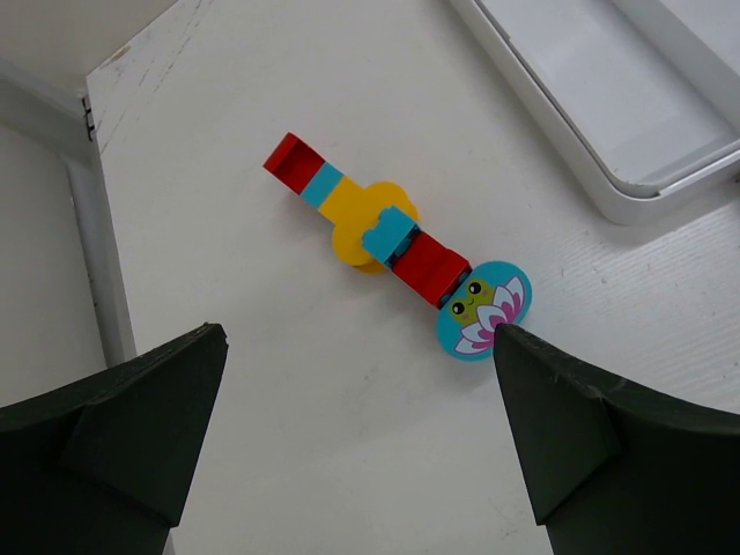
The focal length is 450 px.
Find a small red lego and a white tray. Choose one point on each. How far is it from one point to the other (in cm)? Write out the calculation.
Small red lego: at (430, 268), depth ≈ 26.4 cm
White tray: at (628, 83), depth ≈ 29.2 cm
Offset across the image ≈ 18.0 cm
Depth offset = 29.2 - 26.4 = 2.8 cm
Distance = √(offset across the image² + depth offset²) = √(18.0² + 2.8²) = 18.2 cm
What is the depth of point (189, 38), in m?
0.482
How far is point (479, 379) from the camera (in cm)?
28.9
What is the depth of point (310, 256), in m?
0.358
